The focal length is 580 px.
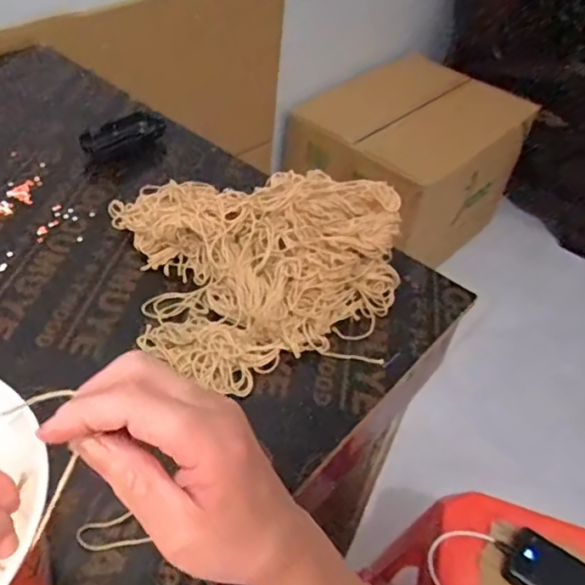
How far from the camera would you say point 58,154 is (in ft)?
2.277

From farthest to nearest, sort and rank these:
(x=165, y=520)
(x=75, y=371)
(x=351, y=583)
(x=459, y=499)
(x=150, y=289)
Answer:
(x=459, y=499) > (x=150, y=289) > (x=75, y=371) > (x=351, y=583) > (x=165, y=520)

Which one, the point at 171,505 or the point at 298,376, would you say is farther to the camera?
the point at 298,376

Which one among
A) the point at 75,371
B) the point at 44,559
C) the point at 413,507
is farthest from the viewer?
the point at 413,507

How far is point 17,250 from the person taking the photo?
577 mm

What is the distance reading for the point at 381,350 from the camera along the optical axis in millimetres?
539

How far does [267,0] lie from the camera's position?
4.735 feet

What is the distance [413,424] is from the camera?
1.733 metres

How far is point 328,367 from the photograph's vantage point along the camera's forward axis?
517 millimetres

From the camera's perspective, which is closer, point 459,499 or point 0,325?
point 0,325

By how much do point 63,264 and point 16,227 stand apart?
8.5cm

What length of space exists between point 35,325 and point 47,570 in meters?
0.225

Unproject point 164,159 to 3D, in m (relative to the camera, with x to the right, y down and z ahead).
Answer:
(-0.161, -0.167, 0.714)

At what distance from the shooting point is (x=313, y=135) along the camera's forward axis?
1633 mm

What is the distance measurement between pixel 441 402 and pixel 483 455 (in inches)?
7.33

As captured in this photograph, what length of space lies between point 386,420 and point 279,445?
0.916 feet

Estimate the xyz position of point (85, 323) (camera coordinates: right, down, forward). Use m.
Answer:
(-0.189, 0.028, 0.521)

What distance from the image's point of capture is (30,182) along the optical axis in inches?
25.91

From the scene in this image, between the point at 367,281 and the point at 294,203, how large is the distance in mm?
104

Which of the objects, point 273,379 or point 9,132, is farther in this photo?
point 9,132

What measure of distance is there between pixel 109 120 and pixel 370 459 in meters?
0.560

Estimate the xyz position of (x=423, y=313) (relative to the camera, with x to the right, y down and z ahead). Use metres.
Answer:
(0.129, 0.021, 0.582)

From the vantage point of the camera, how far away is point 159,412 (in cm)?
23.8
